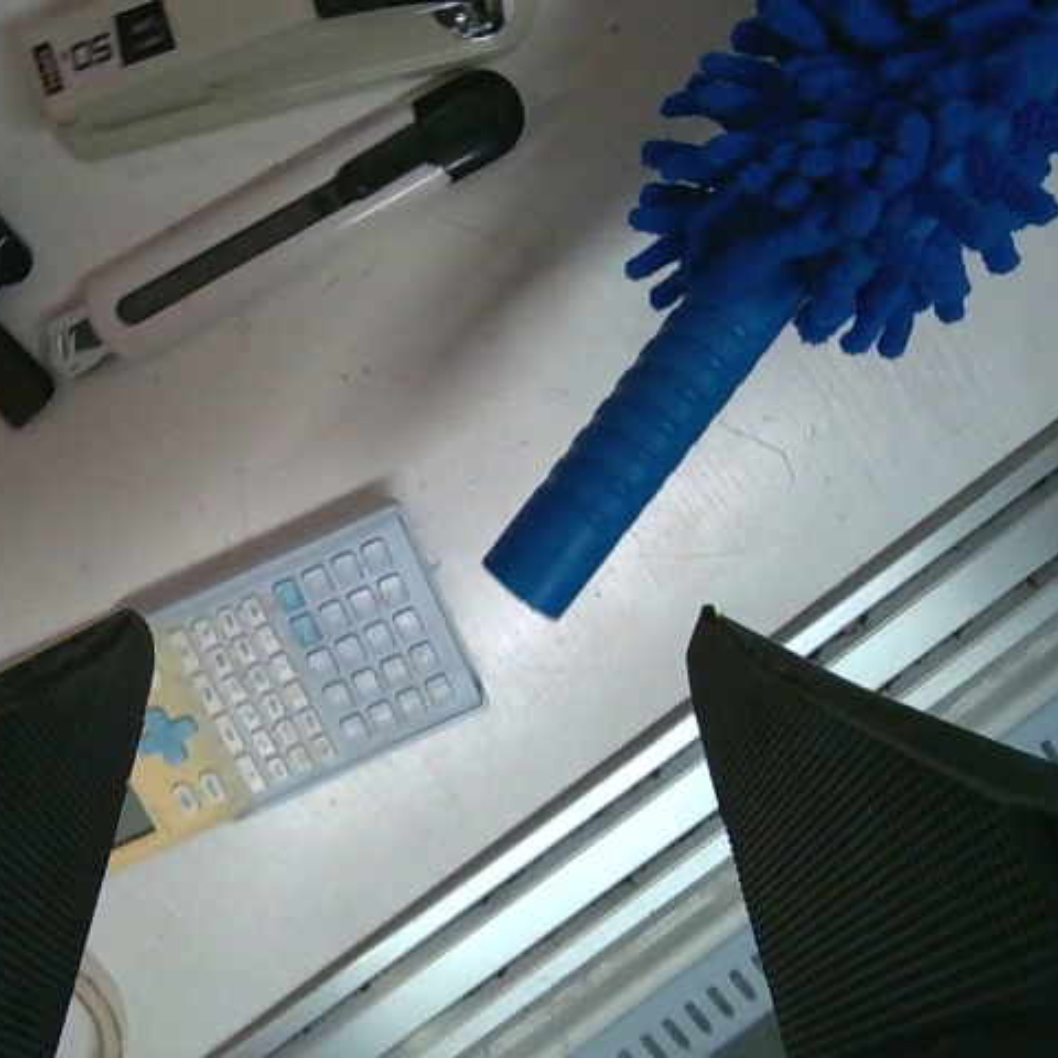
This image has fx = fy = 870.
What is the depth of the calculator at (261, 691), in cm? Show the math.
True span ≈ 7.7 cm
Endpoints: (214, 584), (303, 788)
Apparent span = √((303 - 214)² + (788 - 584)²) = 223 px
Depth = focal length × true span / apparent span = 870 × 7.7 / 223 = 30.0 cm
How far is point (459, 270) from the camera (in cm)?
28.7
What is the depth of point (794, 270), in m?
0.196
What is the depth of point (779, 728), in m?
0.112
